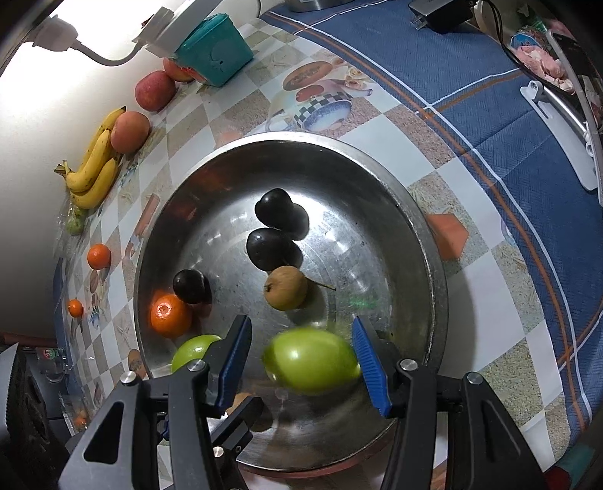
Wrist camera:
distance from camera to the blue cloth at (473,110)	126 mm
true distance the surface at (496,271) to the brown fruit at (285,286)	128 mm
the steel bowl at (412,210) z distance from camera	103 mm
est. distance the steel bowl at (412,210) to the blue cloth at (473,110)	126 mm
